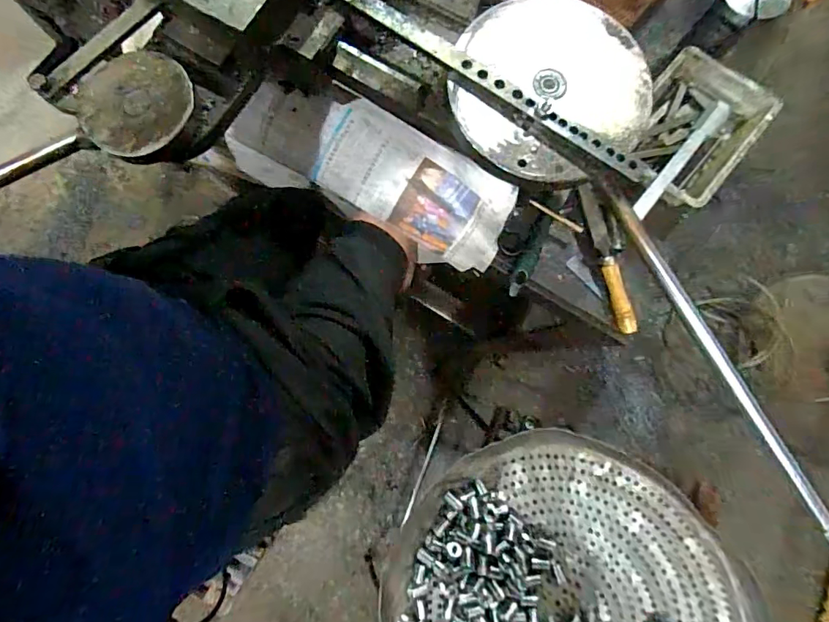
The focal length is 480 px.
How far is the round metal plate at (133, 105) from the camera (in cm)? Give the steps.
Opposite edges: (73, 105), (195, 105)
Actual size ≈ 10.7 cm
Size in pixels = 195 − 73 = 122 px
Depth = focal length × actual size / size in pixels = 480 × 10.7 / 122 = 42.1 cm
